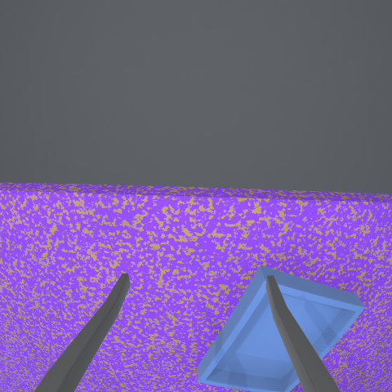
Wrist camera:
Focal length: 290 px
Depth aside, aligning with the tray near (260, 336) needs a move of 6.1 centimeters right and 13.8 centimeters down.
The approach depth from the fingertips to the tray is about 8.4 centimeters.
